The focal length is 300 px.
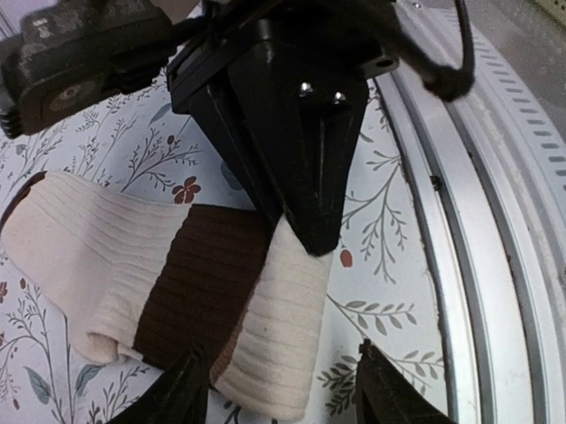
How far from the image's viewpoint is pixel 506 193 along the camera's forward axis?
132 millimetres

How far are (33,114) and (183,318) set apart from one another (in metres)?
0.09

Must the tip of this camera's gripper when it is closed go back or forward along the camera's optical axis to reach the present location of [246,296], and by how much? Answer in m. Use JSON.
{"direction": "forward", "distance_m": 0.025}

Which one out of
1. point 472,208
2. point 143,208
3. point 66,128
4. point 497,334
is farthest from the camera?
point 66,128

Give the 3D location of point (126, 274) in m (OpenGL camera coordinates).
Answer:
(-0.074, -0.032, -0.130)

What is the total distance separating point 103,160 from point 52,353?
137 mm

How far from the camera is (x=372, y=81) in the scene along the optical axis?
0.19 meters

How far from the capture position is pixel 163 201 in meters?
0.16

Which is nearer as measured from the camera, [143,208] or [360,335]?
[360,335]

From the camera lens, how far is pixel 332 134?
120 mm

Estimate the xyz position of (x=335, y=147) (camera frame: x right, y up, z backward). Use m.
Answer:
(0.022, 0.025, -0.119)

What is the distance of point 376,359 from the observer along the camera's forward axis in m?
0.08

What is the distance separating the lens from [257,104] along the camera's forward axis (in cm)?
9.8

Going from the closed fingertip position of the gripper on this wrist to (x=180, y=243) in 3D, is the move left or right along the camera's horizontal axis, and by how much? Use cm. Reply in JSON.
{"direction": "left", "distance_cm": 4.7}

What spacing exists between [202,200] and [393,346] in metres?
0.12

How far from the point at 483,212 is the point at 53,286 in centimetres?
24.8

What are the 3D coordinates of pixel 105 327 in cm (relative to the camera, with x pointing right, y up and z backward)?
(-7.2, -4.9, -10.4)

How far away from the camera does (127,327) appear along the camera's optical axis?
0.351ft

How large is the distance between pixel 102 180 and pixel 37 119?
0.13 metres

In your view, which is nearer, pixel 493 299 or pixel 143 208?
pixel 493 299

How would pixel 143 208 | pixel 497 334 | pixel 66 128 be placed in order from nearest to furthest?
1. pixel 497 334
2. pixel 143 208
3. pixel 66 128

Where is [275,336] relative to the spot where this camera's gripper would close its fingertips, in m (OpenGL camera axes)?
(-0.002, 0.008, -0.003)

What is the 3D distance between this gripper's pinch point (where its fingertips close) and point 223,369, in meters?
0.02

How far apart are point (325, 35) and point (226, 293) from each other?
0.11 m

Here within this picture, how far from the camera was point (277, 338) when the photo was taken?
97 mm

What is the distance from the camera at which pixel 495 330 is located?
0.10 metres

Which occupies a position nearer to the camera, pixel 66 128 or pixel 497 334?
pixel 497 334
